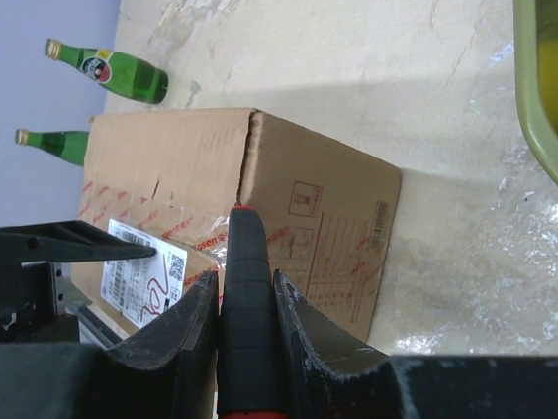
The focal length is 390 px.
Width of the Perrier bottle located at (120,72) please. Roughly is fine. 5 centimeters
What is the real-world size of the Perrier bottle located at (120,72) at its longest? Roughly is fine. 19 centimeters
